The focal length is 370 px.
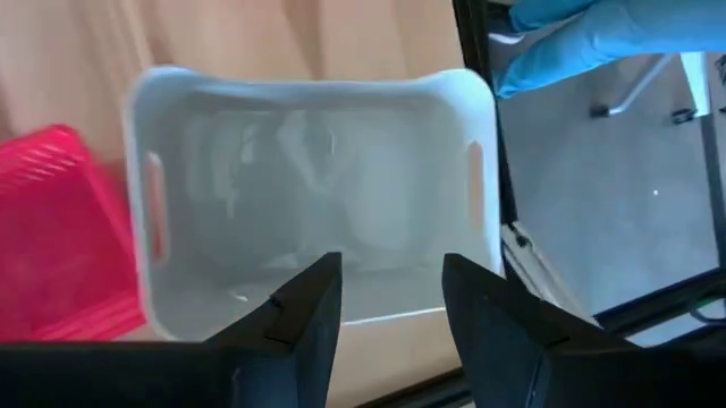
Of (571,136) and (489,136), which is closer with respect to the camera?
(489,136)

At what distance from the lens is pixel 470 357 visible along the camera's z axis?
0.09 metres

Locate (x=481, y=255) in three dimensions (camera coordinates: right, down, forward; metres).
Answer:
(0.080, 0.034, 0.255)

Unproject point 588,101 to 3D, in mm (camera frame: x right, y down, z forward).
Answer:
(722, -344, 1183)

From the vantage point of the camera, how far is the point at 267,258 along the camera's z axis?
27.0 centimetres

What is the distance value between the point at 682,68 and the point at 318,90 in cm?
156.4

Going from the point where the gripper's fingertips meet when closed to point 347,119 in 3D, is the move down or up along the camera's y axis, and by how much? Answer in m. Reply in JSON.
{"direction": "up", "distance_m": 0.086}

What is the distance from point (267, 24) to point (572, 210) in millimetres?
1199

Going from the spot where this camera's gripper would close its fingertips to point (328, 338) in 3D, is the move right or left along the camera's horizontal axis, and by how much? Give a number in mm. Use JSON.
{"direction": "left", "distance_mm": 19}

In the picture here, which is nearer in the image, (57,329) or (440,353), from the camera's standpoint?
(57,329)

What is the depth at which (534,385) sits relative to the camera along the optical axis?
61 mm

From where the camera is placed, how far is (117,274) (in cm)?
24.3

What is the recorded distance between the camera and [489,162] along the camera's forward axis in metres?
0.24

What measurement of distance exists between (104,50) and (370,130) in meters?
0.18

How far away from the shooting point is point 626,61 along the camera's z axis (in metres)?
1.21

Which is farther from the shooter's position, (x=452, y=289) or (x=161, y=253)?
(x=161, y=253)

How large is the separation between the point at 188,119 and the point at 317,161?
9.2cm

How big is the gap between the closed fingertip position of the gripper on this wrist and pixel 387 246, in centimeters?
18.4

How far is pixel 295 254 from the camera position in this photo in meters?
0.28

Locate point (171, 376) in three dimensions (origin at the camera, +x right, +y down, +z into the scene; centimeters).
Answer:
(-1.8, 1.6, 3.4)

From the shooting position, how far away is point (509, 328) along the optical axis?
6.8 centimetres

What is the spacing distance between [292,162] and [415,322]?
0.537ft

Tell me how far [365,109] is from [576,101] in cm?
115.0

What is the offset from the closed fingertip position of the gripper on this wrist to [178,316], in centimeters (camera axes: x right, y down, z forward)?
(-12.4, 4.7, 11.2)

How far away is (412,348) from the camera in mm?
305

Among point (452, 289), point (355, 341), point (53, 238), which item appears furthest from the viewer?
point (355, 341)

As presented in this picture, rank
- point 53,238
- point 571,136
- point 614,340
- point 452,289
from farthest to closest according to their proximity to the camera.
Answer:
point 571,136 → point 53,238 → point 452,289 → point 614,340
